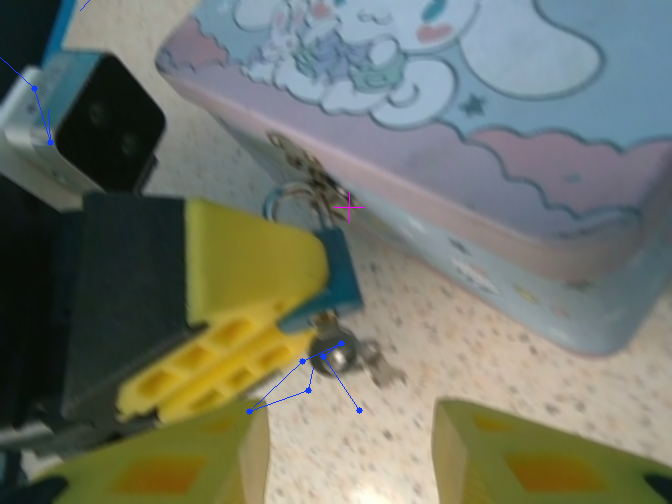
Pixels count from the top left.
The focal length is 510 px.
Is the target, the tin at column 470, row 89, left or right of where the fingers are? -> Right, no doubt.
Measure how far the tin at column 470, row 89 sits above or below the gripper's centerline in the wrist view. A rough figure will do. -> Just 0.05 meters up.
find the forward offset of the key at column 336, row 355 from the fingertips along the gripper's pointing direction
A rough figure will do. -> Still 0.04 meters.
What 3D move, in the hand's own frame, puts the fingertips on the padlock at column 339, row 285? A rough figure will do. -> About 0.00 meters to the left, 0.00 meters up and 0.05 meters forward.
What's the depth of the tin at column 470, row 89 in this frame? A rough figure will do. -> 0.11 meters from the camera.
